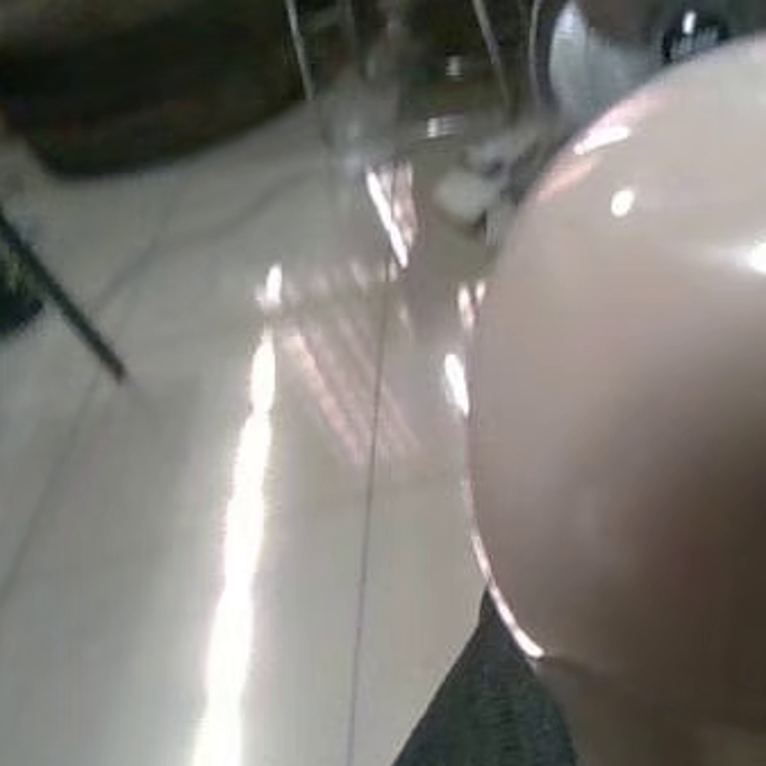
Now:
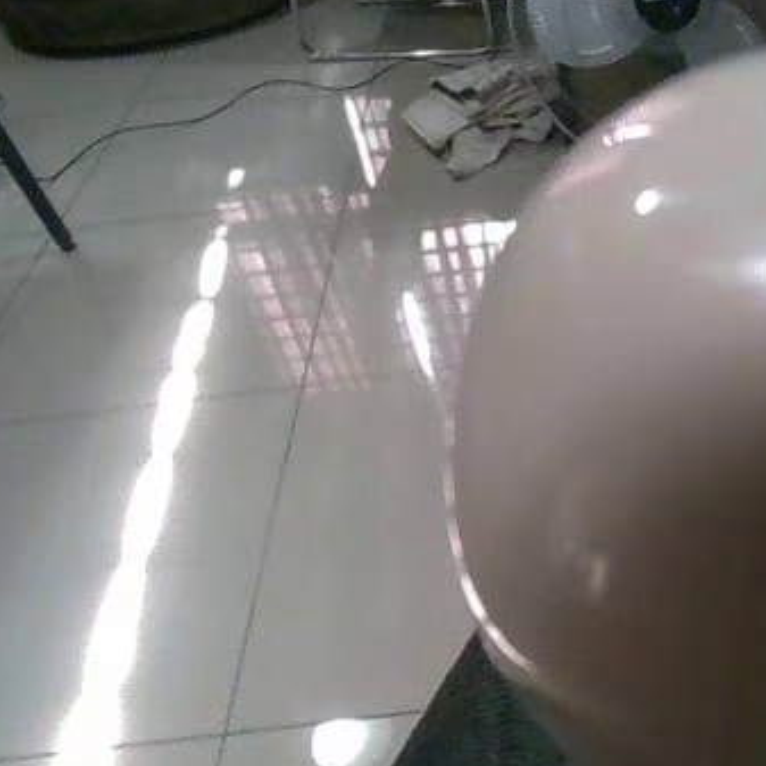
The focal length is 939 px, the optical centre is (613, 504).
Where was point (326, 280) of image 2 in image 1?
[377, 372]
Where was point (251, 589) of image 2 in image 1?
[346, 722]
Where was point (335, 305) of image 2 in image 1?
[389, 396]
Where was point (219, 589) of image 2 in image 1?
[313, 725]
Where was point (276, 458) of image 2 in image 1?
[353, 574]
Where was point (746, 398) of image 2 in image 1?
moved
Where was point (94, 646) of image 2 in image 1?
out of view
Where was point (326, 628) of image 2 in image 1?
hidden
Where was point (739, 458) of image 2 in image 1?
moved
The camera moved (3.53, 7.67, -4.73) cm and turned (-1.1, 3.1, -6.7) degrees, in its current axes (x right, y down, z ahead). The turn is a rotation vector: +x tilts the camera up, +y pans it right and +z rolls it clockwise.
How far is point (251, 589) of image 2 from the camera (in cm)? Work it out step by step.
In image 1: (346, 722)
Lens distortion: small
Corrected for the turn = (346, 722) rotated by (1.1, -3.1, 6.7) degrees = (268, 671)
Shift in y = 671 - 589 = 82 px
Pixels from centre = 671 - 504 = 167 px
Depth = (focal length * move down - pixels from centre * move ahead) / shift = (939 * 7.67 - 167 * (-4.73)) / 82 = (7202.13 - (-789.91)) / 82 = 7992.04 / 82 = 97.5 cm
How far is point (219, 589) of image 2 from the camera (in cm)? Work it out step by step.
In image 1: (313, 725)
Lens distortion: small
Corrected for the turn = (313, 725) rotated by (1.1, -3.1, 6.7) degrees = (234, 670)
Shift in y = 670 - 589 = 81 px
Pixels from centre = 670 - 504 = 166 px
Depth = (focal length * move down - pixels from centre * move ahead) / shift = (939 * 7.67 - 166 * (-4.73)) / 81 = (7202.13 - (-785.18)) / 81 = 7987.31 / 81 = 98.6 cm
